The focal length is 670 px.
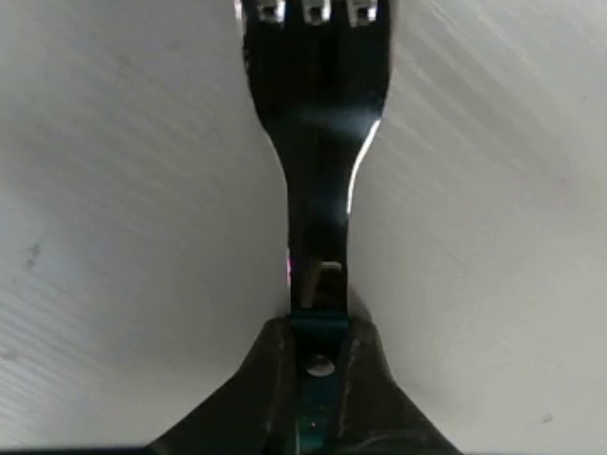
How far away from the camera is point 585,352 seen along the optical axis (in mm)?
147

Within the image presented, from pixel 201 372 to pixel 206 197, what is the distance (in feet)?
0.167

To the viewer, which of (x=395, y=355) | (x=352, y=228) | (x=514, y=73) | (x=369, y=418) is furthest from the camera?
(x=395, y=355)

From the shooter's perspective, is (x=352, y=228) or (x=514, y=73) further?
(x=352, y=228)

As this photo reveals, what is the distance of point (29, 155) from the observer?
12.5 centimetres

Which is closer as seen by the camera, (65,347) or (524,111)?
(524,111)

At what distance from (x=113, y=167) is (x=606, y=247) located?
0.315ft

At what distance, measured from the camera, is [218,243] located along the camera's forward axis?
13.5cm

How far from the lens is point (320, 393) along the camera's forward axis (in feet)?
0.471

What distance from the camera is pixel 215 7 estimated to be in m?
0.106

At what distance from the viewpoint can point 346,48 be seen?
0.106 metres

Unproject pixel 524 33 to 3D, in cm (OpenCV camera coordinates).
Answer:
(3.5, -3.1, 10.4)

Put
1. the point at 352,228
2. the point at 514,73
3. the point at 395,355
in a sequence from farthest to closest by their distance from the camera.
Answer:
the point at 395,355, the point at 352,228, the point at 514,73

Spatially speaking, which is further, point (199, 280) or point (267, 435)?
point (199, 280)

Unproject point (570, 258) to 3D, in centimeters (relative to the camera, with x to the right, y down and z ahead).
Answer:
(5.4, 0.6, 13.1)

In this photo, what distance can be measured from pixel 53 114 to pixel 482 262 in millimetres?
85

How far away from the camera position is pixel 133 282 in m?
0.143

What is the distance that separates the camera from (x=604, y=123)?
0.112 metres

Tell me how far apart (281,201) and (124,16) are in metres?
0.042

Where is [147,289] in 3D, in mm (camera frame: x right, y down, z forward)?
(-33, 13, 144)

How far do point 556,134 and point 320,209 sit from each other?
0.144 feet

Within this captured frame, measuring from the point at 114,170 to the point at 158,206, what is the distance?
0.010 metres

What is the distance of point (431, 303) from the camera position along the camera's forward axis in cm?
14.1
